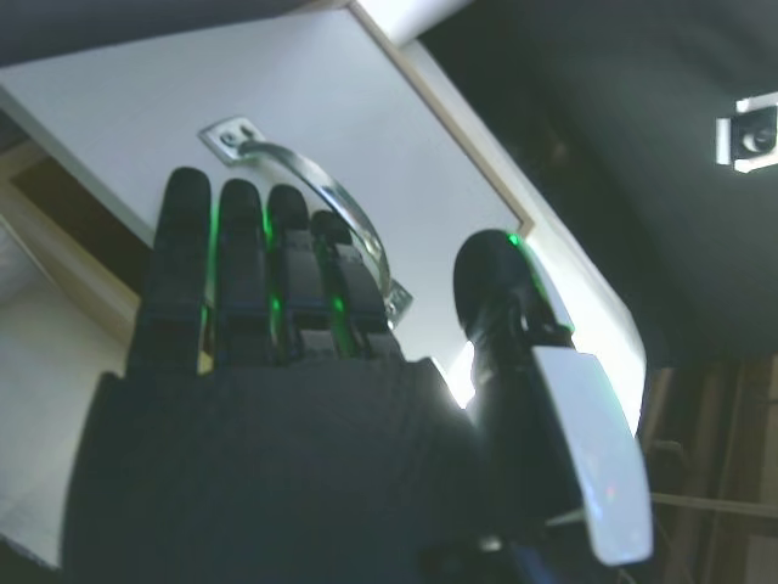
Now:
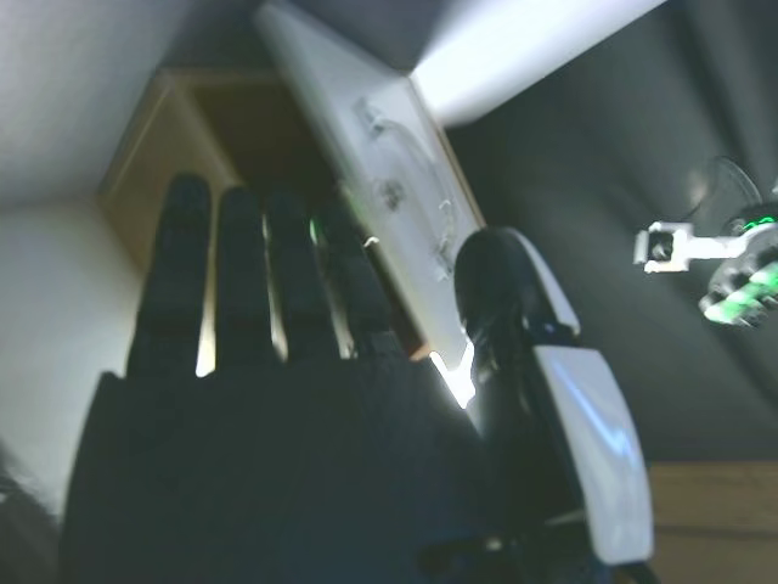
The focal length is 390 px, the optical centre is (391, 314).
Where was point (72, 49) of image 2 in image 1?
out of view
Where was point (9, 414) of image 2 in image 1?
[38, 530]
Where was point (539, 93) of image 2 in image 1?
out of view
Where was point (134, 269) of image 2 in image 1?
[113, 343]
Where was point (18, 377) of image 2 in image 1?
[35, 494]
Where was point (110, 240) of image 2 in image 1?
[78, 323]
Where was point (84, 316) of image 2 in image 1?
[77, 413]
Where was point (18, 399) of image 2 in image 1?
[42, 514]
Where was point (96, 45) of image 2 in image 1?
out of view
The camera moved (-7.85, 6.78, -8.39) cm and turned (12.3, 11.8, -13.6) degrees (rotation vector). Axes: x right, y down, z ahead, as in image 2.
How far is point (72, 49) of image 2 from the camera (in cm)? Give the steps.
Same point in image 1: out of view, so can't triangulate
Estimated depth ≈ 17.7 cm
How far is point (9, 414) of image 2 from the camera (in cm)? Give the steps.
Same point in image 1: (38, 530)
Lens distortion: too large to triangulate
Estimated depth ≈ 26.3 cm
